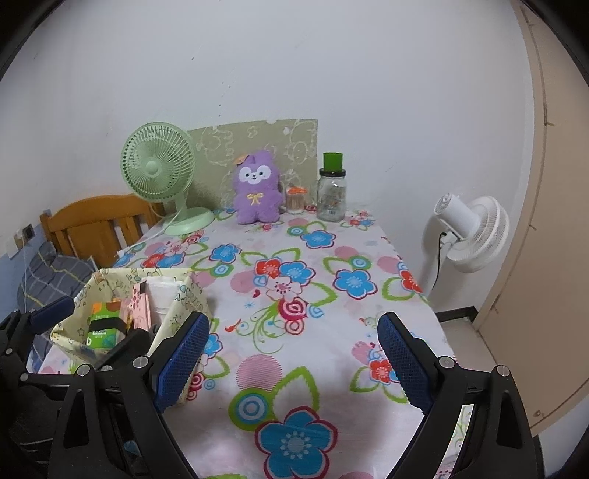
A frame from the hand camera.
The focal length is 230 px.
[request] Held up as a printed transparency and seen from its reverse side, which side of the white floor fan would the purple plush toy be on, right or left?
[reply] Right.
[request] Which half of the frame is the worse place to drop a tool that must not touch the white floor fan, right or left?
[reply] Right.
